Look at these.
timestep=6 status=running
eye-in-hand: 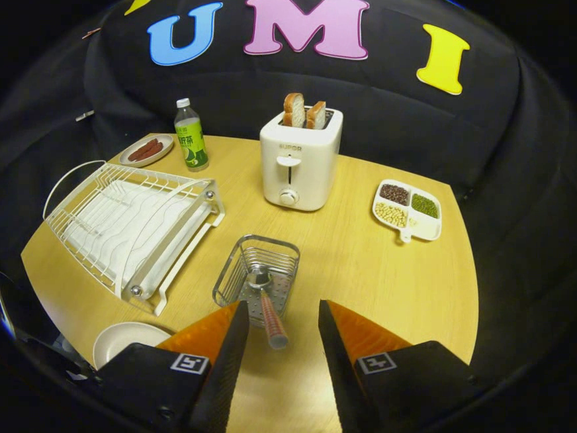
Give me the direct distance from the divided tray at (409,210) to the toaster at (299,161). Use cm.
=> ~23.5 centimeters
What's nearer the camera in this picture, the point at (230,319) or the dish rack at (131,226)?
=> the point at (230,319)
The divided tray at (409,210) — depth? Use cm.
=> The divided tray at (409,210) sits about 36.7 centimeters away.
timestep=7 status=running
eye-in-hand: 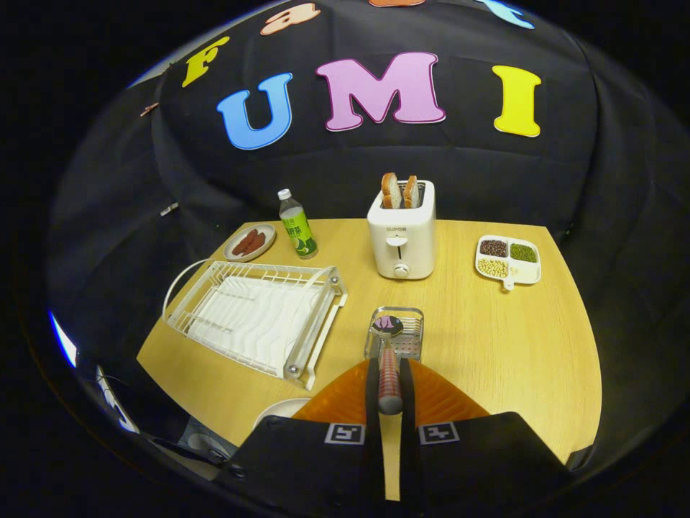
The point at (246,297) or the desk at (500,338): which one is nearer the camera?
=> It's the desk at (500,338).
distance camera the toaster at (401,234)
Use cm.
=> Roughly 39.4 centimeters from the viewpoint.
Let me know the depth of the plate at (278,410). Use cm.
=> The camera is 28.6 centimeters from the plate at (278,410).
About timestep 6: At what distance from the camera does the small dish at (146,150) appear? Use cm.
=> Its depth is about 55.9 centimeters.
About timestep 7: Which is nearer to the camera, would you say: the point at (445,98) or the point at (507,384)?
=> The point at (507,384).
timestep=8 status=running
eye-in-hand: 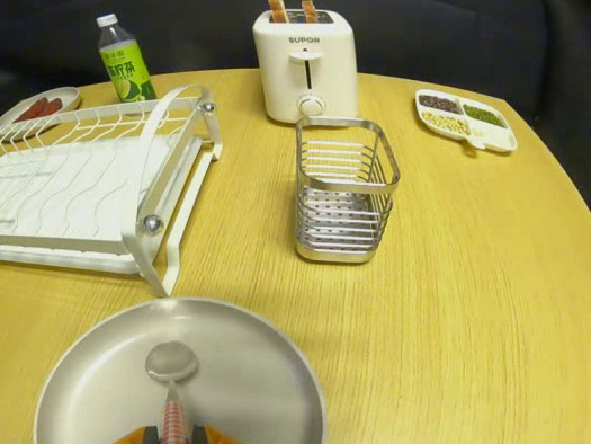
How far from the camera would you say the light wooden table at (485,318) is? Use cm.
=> Estimated at 25.5 centimeters.
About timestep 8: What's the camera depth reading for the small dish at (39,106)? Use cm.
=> It's roughly 59.5 centimeters from the lens.
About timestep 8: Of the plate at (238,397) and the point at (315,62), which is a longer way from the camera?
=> The point at (315,62) sits farther back.
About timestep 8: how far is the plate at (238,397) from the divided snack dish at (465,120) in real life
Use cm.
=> Approximately 50.0 centimeters.
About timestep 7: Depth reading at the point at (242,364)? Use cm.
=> Around 39.7 centimeters.
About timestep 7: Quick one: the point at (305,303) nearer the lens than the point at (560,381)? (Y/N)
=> N
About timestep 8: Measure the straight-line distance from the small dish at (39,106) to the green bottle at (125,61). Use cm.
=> 30.3 centimeters
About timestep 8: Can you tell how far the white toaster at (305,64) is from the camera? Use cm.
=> 40.1 centimeters from the camera.
